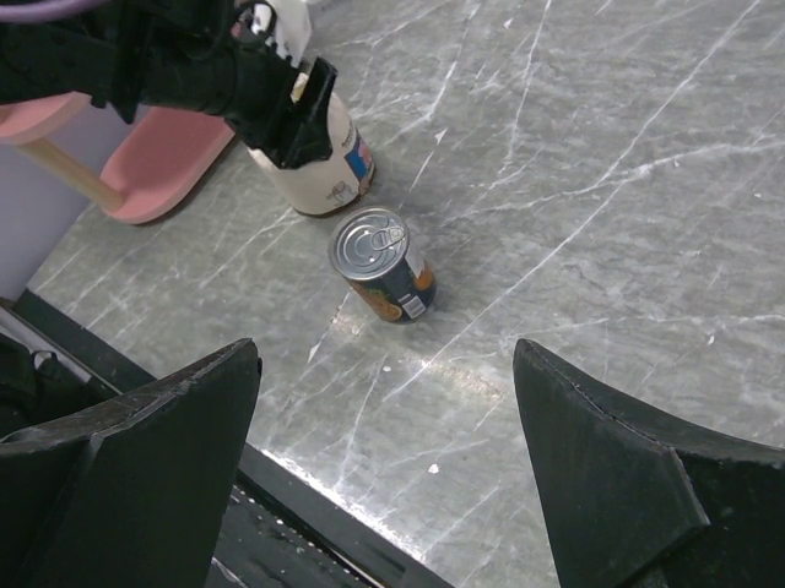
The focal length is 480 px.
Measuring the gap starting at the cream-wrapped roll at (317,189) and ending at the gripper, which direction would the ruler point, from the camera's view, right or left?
Right.
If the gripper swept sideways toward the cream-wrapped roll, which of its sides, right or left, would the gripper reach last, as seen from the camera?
Left.
